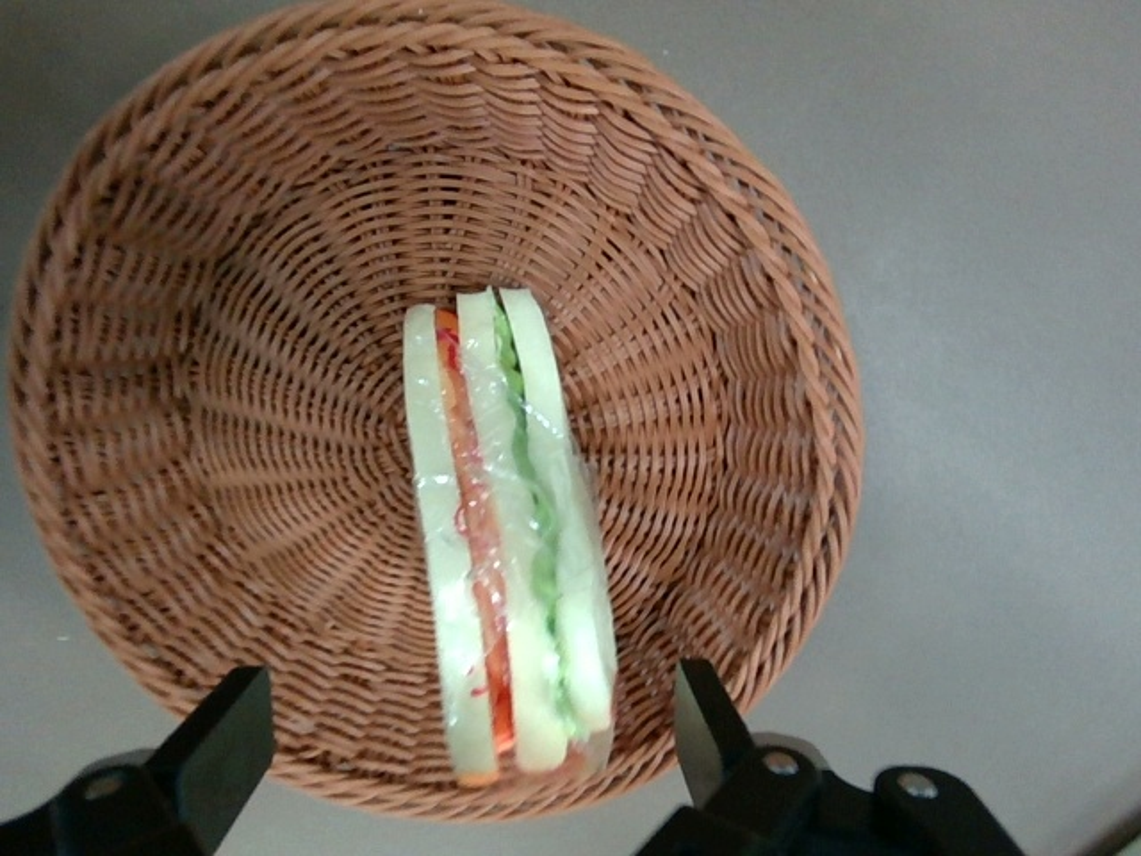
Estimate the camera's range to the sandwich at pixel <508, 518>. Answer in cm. 19.9 centimetres.
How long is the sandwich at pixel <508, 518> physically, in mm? 150 millimetres.
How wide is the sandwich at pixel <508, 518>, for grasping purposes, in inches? 2.0 inches.
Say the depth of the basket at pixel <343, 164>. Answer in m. 0.249 metres.
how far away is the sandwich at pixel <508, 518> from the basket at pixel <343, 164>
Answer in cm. 14.7 centimetres.
